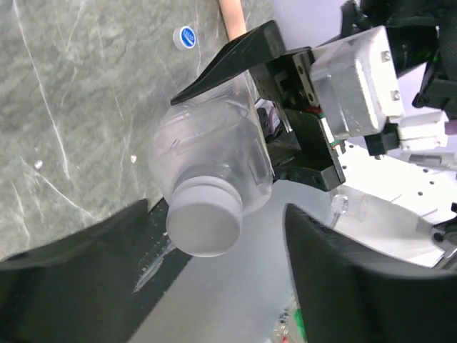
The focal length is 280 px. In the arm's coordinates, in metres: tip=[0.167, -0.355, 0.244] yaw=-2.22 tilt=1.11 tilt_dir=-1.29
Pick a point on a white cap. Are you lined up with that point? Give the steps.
White cap: at (205, 211)
Going straight down, the gripper lands at: (216, 206)
Offset right in the picture ≈ -0.013 m
Offset up in the picture ≈ 0.000 m
Picture right, in the arm's axes = (cos(yaw), sin(yaw)) = (cos(-2.22), sin(-2.22)) = (-0.605, -0.797)
Picture up, in the arm's axes = (-sin(yaw), cos(yaw)) = (0.797, -0.605)
Move = offset right * picture right + offset up * picture up = -0.013 * (-0.605, -0.797) + 0.000 * (0.797, -0.605) = (0.008, 0.010) m
Goal = tip + move = (0.167, -0.355) + (0.008, 0.010) = (0.175, -0.345) m
Distance to move = sqrt(0.008^2 + 0.010^2) = 0.013 m
Lined up (within 0.02 m)? 0.013 < 0.02, so yes
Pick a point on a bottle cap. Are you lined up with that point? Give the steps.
Bottle cap: at (184, 37)
Going straight down, the gripper lands at: (216, 206)
Offset right in the picture ≈ 0.158 m (measured in the arm's xy plane; from this camera angle, the point appears left of the landing spot)
Offset up in the picture ≈ 0.186 m
Picture right, in the arm's axes = (cos(yaw), sin(yaw)) = (cos(-2.22), sin(-2.22)) = (-0.605, -0.797)
Picture up, in the arm's axes = (-sin(yaw), cos(yaw)) = (0.797, -0.605)
Move = offset right * picture right + offset up * picture up = 0.158 * (-0.605, -0.797) + 0.186 * (0.797, -0.605) = (0.053, -0.238) m
Goal = tip + move = (0.167, -0.355) + (0.053, -0.238) = (0.220, -0.593) m
Distance to move = sqrt(0.053^2 + (-0.238)^2) = 0.244 m
Lined up (within 0.02 m)? 0.244 >= 0.02, so no
